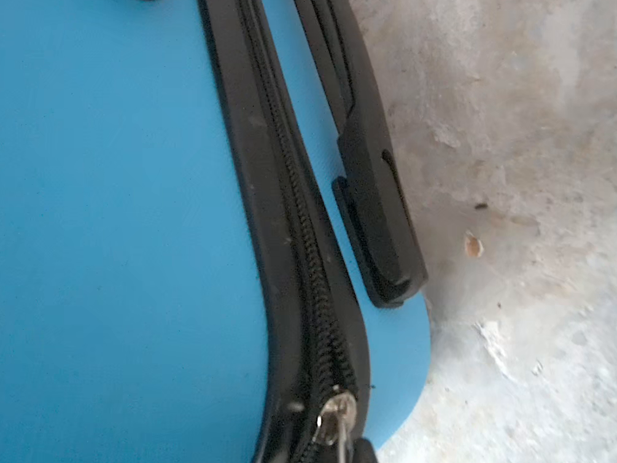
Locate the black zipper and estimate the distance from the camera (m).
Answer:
(279, 190), 0.101 m

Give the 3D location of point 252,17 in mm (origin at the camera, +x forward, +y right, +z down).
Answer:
(114, -15, -55)

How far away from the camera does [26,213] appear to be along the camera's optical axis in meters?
0.068

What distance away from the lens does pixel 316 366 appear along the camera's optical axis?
0.095 metres

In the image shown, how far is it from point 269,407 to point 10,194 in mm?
58

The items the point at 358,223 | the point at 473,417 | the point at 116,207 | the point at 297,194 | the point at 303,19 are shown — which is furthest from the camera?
the point at 473,417

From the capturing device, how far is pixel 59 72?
0.253 ft

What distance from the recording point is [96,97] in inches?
3.14

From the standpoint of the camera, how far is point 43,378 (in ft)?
0.217

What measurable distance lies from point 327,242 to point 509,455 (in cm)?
13.2

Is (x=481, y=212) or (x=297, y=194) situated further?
(x=481, y=212)

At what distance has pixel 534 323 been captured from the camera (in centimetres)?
16.6

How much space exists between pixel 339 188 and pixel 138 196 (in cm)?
6.2

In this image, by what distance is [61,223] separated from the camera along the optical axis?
7.0cm

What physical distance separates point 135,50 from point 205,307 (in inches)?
2.06

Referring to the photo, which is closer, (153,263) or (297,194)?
(153,263)

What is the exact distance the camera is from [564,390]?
157 millimetres

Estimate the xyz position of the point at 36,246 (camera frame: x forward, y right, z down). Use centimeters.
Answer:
(6.8, -4.2, 0.2)

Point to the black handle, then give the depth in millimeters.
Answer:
(344, 56), 147 millimeters
